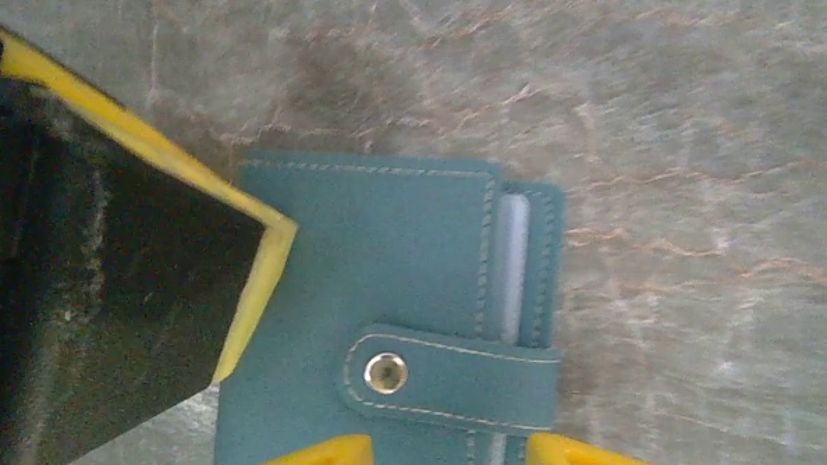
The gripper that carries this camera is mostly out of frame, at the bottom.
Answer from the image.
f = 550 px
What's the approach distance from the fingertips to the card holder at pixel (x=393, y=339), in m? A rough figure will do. 0.04 metres
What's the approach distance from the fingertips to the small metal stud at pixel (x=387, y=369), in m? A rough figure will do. 0.04 metres
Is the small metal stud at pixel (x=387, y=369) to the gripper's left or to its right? Left
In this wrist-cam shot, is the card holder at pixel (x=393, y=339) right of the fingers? No
